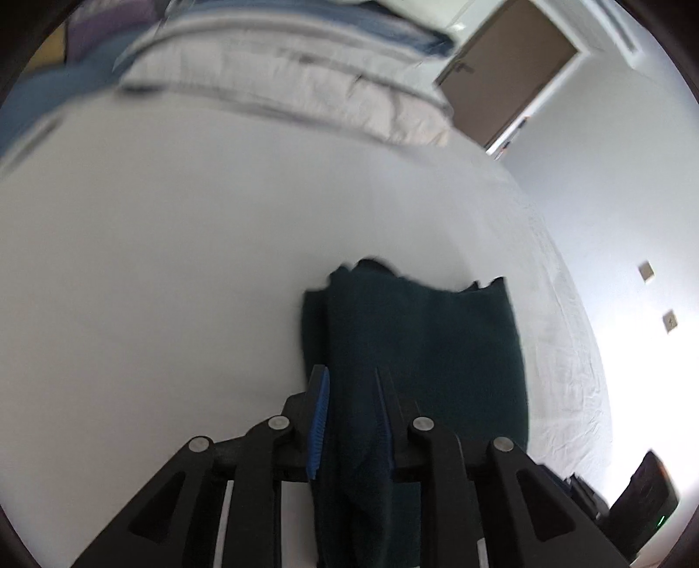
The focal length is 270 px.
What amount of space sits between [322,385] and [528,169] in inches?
110.07

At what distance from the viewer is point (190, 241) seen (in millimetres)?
208

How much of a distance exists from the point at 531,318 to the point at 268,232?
0.49m

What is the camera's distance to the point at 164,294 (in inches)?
6.94

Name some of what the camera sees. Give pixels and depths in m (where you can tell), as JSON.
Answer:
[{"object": "white bed", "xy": [174, 261], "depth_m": 0.192}, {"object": "brown door", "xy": [510, 84]}, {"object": "brightly lit white wall", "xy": [611, 184]}]

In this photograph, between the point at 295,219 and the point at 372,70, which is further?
the point at 372,70

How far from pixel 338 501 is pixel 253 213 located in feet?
0.88

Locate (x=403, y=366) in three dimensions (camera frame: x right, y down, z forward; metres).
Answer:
(0.042, 0.051, 0.202)

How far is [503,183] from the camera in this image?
3.067 ft

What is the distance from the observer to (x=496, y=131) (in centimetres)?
216.3

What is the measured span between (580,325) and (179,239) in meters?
0.96

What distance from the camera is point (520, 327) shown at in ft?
1.33

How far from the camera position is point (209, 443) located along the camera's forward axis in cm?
6.3

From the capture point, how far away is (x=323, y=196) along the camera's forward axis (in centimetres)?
32.0

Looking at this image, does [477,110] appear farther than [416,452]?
Yes

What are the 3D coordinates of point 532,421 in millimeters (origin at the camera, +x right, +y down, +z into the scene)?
(276, 183, 308)

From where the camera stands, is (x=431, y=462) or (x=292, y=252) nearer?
(x=431, y=462)

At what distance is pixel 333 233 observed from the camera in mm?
294
